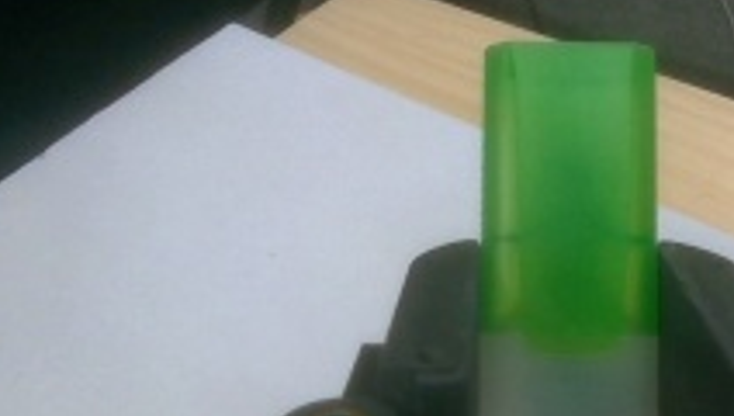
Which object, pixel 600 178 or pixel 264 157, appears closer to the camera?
pixel 600 178

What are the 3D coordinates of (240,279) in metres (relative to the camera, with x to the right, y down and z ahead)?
(-0.048, 0.029, 0.310)

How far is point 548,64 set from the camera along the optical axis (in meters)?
0.083

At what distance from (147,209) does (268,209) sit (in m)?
0.056

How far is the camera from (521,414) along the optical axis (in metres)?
0.078

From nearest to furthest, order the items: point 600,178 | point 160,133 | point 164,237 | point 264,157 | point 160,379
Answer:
point 600,178 < point 160,379 < point 164,237 < point 264,157 < point 160,133

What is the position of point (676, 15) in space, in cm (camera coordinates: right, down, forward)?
(62.8, -39.3, 146.6)

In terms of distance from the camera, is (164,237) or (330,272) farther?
(164,237)

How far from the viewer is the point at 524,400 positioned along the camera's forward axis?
79 mm

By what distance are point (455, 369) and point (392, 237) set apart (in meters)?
0.237

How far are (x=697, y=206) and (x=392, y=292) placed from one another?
13.7cm

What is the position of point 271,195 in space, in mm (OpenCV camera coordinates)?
(-39, -5, 339)

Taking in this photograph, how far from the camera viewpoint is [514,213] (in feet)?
0.263

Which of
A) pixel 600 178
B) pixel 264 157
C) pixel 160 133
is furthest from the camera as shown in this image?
pixel 160 133

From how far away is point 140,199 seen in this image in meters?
0.356

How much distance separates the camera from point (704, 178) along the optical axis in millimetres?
316

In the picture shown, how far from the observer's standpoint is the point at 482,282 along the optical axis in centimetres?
8.4

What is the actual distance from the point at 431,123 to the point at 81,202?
161mm

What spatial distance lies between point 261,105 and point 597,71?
0.315 m

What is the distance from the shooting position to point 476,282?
87 mm

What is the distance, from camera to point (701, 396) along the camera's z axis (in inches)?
2.88

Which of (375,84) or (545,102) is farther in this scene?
(375,84)
